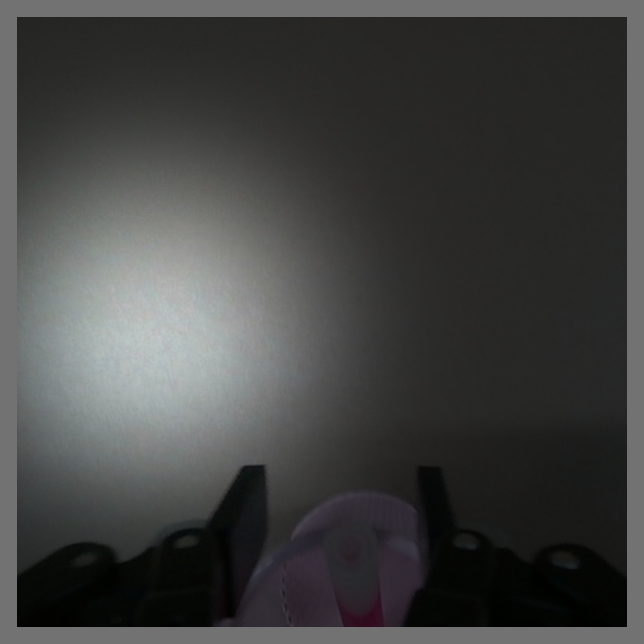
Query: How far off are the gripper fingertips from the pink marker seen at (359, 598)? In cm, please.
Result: 2.3 centimetres
